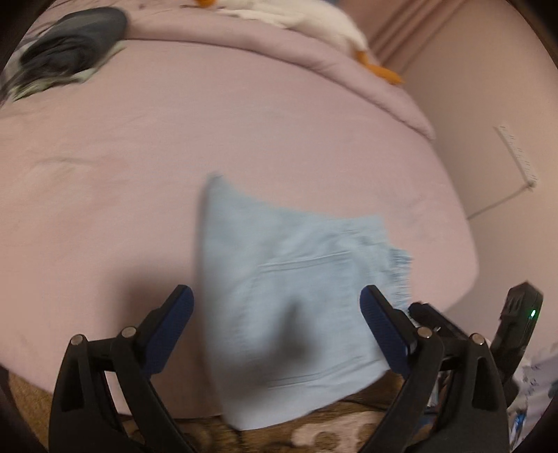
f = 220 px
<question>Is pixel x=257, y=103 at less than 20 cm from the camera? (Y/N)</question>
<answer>N</answer>
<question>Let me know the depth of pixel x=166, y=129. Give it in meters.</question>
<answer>0.210 m</answer>
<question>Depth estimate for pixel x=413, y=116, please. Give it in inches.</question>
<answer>27.1 in</answer>
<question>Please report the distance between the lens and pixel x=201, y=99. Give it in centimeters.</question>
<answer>25.6 cm</answer>
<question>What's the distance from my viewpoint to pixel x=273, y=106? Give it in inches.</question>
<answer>12.8 in</answer>
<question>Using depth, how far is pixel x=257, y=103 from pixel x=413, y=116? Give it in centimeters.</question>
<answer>77.1 cm</answer>
